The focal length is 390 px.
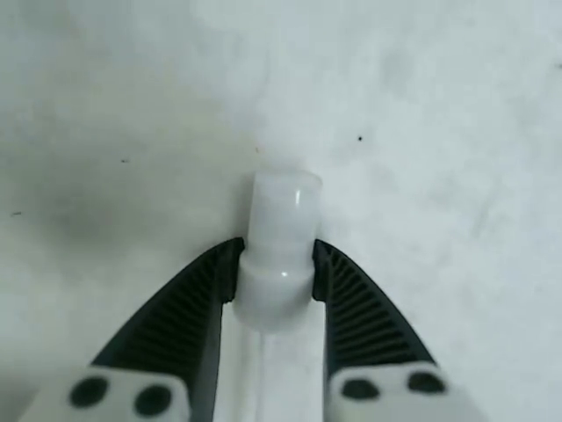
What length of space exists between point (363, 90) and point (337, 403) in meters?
0.078

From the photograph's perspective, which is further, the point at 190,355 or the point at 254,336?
the point at 254,336

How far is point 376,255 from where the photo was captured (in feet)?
0.427

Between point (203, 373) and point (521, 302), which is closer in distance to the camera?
point (203, 373)

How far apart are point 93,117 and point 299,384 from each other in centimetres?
12.2

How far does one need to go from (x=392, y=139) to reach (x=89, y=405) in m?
0.097

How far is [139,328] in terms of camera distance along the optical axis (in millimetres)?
92

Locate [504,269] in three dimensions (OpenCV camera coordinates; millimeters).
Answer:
(72, 19, 133)

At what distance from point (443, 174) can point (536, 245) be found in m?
0.042

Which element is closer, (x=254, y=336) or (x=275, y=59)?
(x=275, y=59)

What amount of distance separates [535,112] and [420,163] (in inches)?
1.35

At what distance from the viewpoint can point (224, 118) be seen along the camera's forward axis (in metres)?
0.114

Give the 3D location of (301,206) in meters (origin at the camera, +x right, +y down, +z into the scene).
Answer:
(0.004, -0.002, 0.115)

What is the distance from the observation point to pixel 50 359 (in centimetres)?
14.8

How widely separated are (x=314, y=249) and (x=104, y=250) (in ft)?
0.228

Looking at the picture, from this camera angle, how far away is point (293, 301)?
0.122 meters

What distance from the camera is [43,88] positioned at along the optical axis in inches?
4.38

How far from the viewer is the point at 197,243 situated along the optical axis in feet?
0.427

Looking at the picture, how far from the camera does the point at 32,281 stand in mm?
135

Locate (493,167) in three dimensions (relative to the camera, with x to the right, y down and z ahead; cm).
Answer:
(6.1, -1.3, 11.8)

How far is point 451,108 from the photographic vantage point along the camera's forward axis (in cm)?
11.2
